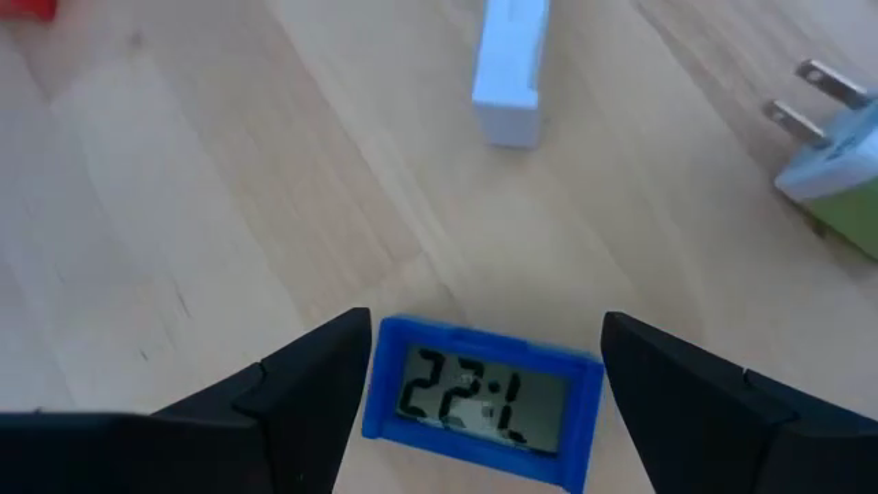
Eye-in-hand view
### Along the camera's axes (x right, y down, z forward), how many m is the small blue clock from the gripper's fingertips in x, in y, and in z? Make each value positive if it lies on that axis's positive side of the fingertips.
(0.000, 0.023, 0.016)

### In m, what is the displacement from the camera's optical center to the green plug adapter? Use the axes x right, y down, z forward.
(0.092, -0.023, 0.103)

